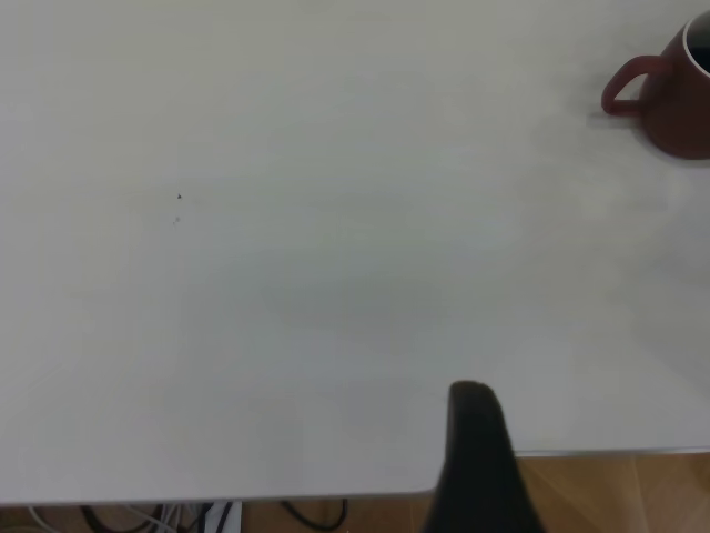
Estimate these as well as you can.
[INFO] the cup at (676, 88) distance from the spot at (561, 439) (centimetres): 27.8
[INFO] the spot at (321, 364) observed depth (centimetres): 49.3
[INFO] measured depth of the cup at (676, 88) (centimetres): 51.9
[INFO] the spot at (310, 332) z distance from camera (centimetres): 50.3
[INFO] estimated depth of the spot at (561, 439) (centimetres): 46.9
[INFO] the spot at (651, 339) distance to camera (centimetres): 49.8
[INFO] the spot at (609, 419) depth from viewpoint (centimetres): 47.4
